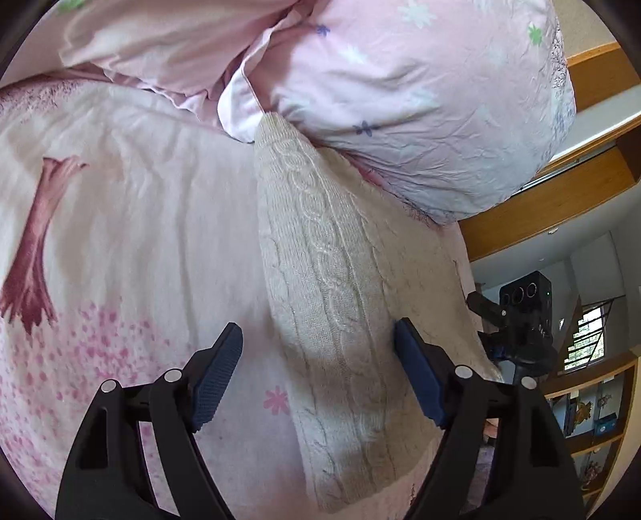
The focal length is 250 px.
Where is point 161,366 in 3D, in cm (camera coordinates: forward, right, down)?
(9.2, -7.5, 4.9)

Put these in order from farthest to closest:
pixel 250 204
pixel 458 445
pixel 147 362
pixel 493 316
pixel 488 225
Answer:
pixel 488 225 > pixel 493 316 > pixel 250 204 > pixel 147 362 > pixel 458 445

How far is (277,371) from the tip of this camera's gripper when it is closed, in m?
0.037

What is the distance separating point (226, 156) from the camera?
15.5cm

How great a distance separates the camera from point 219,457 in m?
0.090

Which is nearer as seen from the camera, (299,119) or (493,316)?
(299,119)

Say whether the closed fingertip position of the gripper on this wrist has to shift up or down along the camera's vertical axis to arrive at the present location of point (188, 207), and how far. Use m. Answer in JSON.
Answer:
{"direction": "up", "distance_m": 0.067}

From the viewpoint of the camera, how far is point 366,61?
0.385ft

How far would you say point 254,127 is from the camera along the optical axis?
0.518 ft

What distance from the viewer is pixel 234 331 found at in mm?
105

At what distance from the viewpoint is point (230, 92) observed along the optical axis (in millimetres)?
128

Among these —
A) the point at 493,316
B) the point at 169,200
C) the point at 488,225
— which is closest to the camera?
the point at 169,200

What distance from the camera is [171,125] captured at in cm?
12.9

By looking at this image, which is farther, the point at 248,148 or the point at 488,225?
the point at 488,225

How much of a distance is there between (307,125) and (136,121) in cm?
12.6

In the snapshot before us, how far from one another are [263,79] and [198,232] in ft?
0.389

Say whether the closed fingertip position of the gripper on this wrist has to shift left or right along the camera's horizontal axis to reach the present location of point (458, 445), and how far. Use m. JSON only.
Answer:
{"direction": "right", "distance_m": 0.034}

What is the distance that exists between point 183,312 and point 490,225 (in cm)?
182.5

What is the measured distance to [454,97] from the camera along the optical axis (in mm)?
127

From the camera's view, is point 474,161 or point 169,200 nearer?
point 169,200

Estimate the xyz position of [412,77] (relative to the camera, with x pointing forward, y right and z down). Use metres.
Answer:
(0.118, 0.059, -0.119)

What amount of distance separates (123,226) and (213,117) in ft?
0.339

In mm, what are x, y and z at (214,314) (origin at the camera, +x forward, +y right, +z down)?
(120, -55, 27)

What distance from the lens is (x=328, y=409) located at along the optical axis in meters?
0.105

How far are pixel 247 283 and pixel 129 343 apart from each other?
7.6cm

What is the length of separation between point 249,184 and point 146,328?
11.6 centimetres

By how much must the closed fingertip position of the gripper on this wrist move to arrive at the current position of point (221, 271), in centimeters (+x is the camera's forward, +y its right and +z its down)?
(0.1, -5.5, -3.0)
